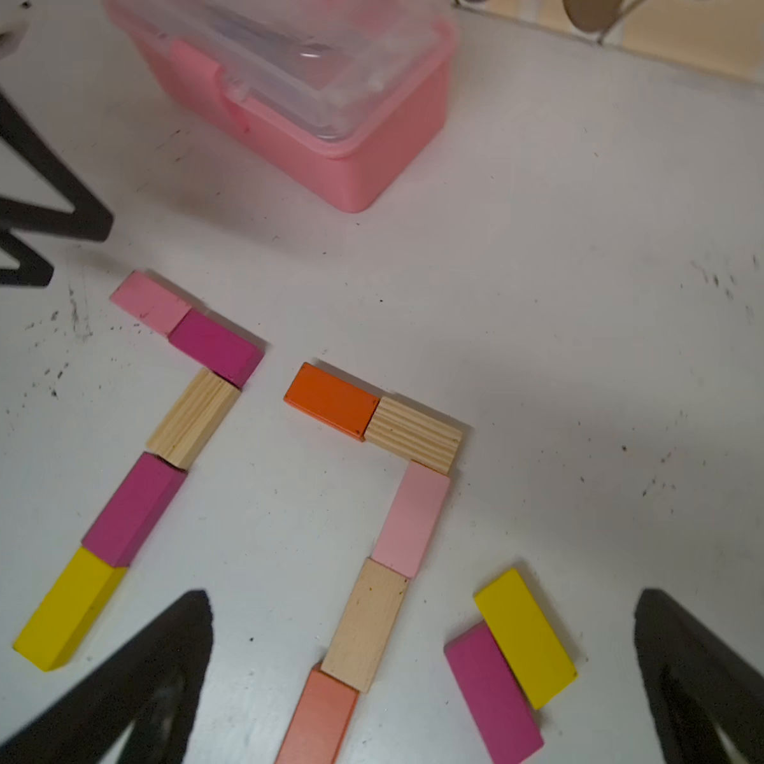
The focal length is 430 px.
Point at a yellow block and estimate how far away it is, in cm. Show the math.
Location: (525, 638)
Edges: (502, 652), (549, 624)
Apparent size = √((549 − 502)² + (652 − 624)²) = 55 px
Actual size ≈ 3.0 cm
Distance = focal length × actual size ÷ apparent size = 430 × 3.0 ÷ 55 = 23.5 cm
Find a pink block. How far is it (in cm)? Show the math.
Location: (495, 701)
Edges: (468, 707), (517, 685)
Apparent size = √((517 − 468)² + (707 − 685)²) = 54 px
Actual size ≈ 2.9 cm
Distance = focal length × actual size ÷ apparent size = 430 × 2.9 ÷ 54 = 23.1 cm
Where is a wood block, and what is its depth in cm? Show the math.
Location: (364, 629)
Edges: (343, 616), (390, 635)
Apparent size = √((390 − 343)² + (635 − 616)²) = 51 px
Actual size ≈ 2.9 cm
Distance = focal length × actual size ÷ apparent size = 430 × 2.9 ÷ 51 = 24.5 cm
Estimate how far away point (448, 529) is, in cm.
27.8
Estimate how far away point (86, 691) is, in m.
0.067
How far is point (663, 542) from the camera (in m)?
0.274
